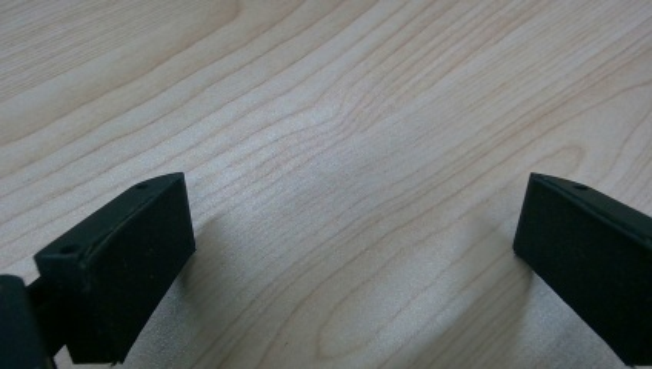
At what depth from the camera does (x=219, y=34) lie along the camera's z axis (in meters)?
0.13

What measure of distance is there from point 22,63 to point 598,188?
0.21 metres

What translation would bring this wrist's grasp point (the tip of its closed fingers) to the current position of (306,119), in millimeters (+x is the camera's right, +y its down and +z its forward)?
(-16, -30, 1)

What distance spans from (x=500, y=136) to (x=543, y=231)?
47 millimetres

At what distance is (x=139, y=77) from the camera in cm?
12.2

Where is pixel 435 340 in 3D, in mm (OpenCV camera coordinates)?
(29, 41, 87)

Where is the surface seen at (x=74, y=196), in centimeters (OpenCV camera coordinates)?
(-7.8, 0.3, 10.3)

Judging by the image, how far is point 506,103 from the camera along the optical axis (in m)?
0.12

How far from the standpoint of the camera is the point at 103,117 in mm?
114

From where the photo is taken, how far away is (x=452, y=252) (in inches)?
3.81

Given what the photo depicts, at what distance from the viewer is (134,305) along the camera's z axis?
0.07m

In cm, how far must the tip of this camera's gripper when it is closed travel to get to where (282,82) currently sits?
5.2

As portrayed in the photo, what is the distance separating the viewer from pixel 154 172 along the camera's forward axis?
10.6cm

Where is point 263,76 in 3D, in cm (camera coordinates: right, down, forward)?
(-2.3, -4.0, 12.2)

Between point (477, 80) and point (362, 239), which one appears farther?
point (477, 80)

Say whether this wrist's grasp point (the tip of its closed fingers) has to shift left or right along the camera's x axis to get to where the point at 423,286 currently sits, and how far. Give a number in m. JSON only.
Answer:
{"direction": "right", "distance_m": 0.018}

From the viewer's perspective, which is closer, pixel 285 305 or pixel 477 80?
pixel 285 305

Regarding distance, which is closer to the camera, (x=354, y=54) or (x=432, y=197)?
(x=432, y=197)

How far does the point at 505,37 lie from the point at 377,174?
81mm

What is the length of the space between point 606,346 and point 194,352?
108mm

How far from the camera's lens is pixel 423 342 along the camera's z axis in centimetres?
8.7

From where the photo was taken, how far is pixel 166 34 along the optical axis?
13.0 cm

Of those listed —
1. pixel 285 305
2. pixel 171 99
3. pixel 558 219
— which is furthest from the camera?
pixel 171 99

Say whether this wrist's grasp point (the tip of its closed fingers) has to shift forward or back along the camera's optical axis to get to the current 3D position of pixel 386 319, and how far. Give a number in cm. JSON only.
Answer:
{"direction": "back", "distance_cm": 2.4}

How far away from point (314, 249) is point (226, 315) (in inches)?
1.16

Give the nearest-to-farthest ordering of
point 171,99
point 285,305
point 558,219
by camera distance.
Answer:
point 558,219 < point 285,305 < point 171,99

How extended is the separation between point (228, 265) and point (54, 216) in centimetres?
5.6
